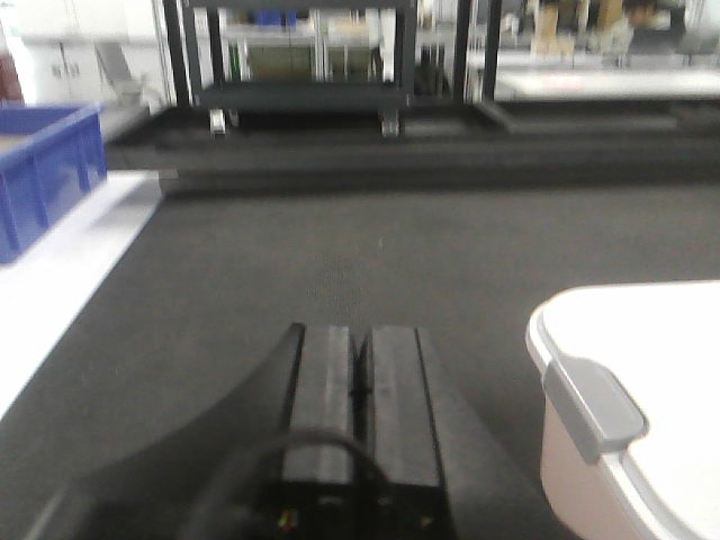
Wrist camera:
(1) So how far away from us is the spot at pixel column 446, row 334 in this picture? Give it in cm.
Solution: 63.6 cm, roughly.
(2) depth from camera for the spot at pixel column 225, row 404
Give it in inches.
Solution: Estimated at 3.4 in.
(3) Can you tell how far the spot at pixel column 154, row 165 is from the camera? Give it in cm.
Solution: Depth: 100.5 cm.
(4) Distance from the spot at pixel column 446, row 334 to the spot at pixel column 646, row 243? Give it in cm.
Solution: Approximately 39.7 cm.
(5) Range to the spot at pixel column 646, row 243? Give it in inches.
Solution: That's 32.7 in.
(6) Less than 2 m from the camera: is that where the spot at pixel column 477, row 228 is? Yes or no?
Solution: Yes
